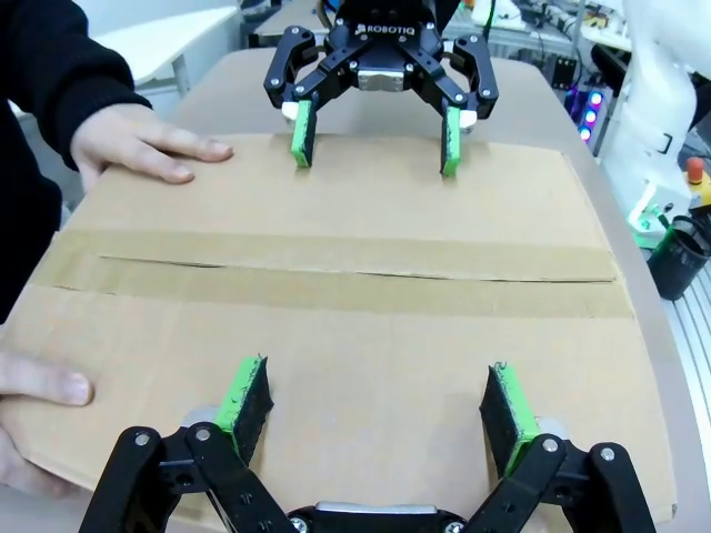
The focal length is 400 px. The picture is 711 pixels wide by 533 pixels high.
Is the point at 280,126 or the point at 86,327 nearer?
the point at 86,327

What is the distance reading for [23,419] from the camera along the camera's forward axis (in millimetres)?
141

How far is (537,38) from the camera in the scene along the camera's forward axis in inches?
46.79

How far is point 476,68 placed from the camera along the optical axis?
0.770ft

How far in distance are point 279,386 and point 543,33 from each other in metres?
1.59

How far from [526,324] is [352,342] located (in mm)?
79

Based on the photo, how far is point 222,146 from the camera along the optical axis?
0.853ft

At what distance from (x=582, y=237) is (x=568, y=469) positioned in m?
0.15

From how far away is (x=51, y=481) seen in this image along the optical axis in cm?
13.9

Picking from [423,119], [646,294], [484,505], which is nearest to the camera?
[484,505]

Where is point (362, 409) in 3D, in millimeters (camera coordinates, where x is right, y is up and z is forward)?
(3, -53, 151)

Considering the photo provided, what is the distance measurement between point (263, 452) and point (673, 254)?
565 millimetres

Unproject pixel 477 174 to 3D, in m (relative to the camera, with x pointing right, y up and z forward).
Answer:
(0.076, 0.061, 0.241)

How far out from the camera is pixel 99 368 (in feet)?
0.53

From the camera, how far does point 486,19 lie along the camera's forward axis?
4.020ft

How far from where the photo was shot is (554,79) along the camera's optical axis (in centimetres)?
129.0

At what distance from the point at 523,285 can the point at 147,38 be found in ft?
3.84

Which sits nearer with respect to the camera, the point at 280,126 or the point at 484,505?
the point at 484,505

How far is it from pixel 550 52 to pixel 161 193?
151.7cm

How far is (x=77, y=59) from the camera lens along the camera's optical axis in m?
0.27

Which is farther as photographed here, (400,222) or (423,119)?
(423,119)

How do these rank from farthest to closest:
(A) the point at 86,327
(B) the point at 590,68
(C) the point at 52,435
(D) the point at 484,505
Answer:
(B) the point at 590,68, (A) the point at 86,327, (C) the point at 52,435, (D) the point at 484,505

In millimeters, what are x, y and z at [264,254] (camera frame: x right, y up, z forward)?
(-47, 9, 204)
